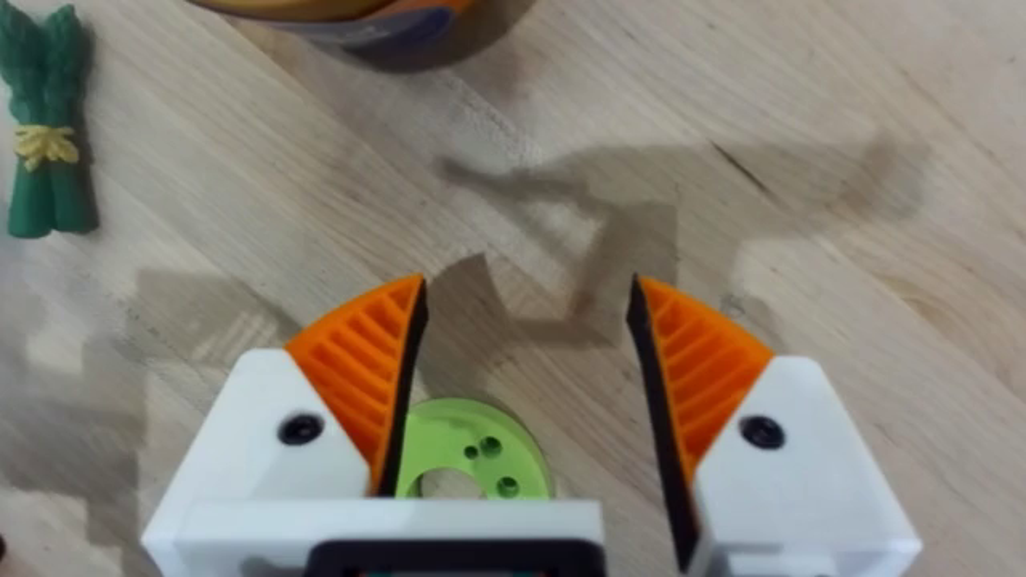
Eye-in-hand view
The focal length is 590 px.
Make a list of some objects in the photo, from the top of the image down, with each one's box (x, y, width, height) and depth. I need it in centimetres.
1. green toy asparagus bundle: [0, 0, 98, 239], 26.2 cm
2. green plastic disc: [396, 399, 157, 101], 25.2 cm

